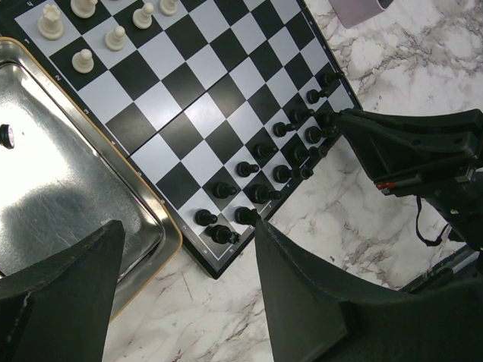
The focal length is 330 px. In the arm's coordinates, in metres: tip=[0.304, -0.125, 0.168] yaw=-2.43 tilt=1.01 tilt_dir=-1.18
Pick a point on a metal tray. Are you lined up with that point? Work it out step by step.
Metal tray: pixel (3, 204)
Where the gripper would land if lowered straight down: (115, 217)
Offset right in the picture ≈ -0.084 m
Offset up in the picture ≈ 0.011 m
Picture right, in the arm's axes = (cos(yaw), sin(yaw)) = (cos(-2.43), sin(-2.43)) = (-0.757, -0.653)
Picture up, in the arm's axes = (-sin(yaw), cos(yaw)) = (0.653, -0.757)
Move = offset right * picture right + offset up * picture up = -0.084 * (-0.757, -0.653) + 0.011 * (0.653, -0.757) = (0.071, 0.047) m
Goal = tip + move = (0.304, -0.125) + (0.071, 0.047) = (0.375, -0.078) m
Length of the move = sqrt(0.071^2 + 0.047^2) = 0.085 m
Lined up (within 0.02 m)? 0.085 >= 0.02, so no
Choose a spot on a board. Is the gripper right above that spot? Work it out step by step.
Board: pixel (186, 96)
Where the gripper would land if lowered straight down: (115, 217)
Offset right in the picture ≈ 0.057 m
Offset up in the picture ≈ 0.108 m
Picture right, in the arm's axes = (cos(yaw), sin(yaw)) = (cos(-2.43), sin(-2.43)) = (-0.757, -0.653)
Picture up, in the arm's axes = (-sin(yaw), cos(yaw)) = (0.653, -0.757)
Move = offset right * picture right + offset up * picture up = 0.057 * (-0.757, -0.653) + 0.108 * (0.653, -0.757) = (0.027, -0.119) m
Goal = tip + move = (0.304, -0.125) + (0.027, -0.119) = (0.331, -0.244) m
Length of the move = sqrt(0.027^2 + (-0.119)^2) = 0.122 m
Lined up (within 0.02 m)? 0.122 >= 0.02, so no
